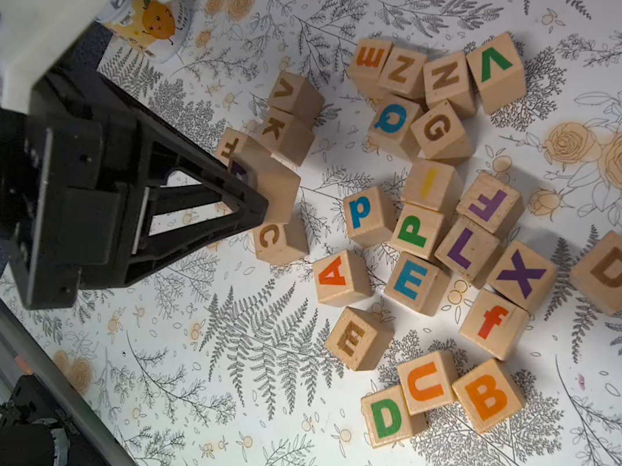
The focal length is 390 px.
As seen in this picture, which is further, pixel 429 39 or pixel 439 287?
pixel 429 39

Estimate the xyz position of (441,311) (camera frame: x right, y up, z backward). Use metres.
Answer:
(0.090, -0.050, -0.251)

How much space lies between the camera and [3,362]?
1.715 ft

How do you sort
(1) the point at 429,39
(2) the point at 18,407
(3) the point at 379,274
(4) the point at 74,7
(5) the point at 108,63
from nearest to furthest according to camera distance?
(4) the point at 74,7 → (3) the point at 379,274 → (1) the point at 429,39 → (2) the point at 18,407 → (5) the point at 108,63

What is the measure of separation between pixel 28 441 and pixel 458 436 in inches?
15.66

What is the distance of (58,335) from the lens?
487 millimetres

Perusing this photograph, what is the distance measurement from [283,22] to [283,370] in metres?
0.307

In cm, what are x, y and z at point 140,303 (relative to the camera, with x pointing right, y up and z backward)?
(-16.5, -6.8, -42.4)

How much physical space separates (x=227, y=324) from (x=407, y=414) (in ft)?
0.620

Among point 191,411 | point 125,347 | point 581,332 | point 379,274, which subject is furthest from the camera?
point 125,347

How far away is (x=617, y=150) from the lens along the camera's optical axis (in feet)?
0.705

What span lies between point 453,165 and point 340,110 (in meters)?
0.117

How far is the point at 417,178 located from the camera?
0.254 meters

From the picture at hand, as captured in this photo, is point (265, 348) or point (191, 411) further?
point (191, 411)

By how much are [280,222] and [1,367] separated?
455mm

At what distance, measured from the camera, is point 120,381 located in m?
0.412

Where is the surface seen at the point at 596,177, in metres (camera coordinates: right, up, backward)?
(0.178, 0.033, -0.217)

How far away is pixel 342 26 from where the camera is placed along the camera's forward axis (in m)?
0.367

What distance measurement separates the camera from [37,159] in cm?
14.7

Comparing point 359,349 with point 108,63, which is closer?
point 359,349

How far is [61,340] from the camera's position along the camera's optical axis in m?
0.481

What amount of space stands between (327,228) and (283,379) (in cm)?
11.8

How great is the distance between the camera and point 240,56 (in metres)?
0.434
